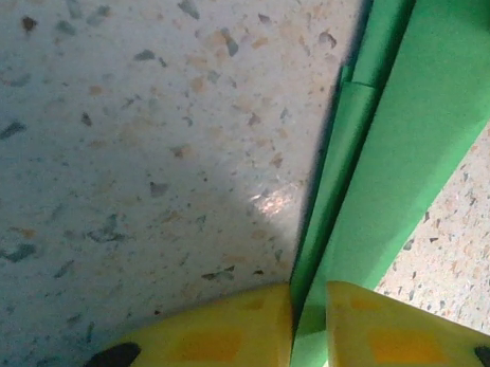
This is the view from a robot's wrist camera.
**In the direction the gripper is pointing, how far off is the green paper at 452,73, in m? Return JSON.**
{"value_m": 0.018}

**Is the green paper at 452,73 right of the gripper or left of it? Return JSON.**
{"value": "right"}

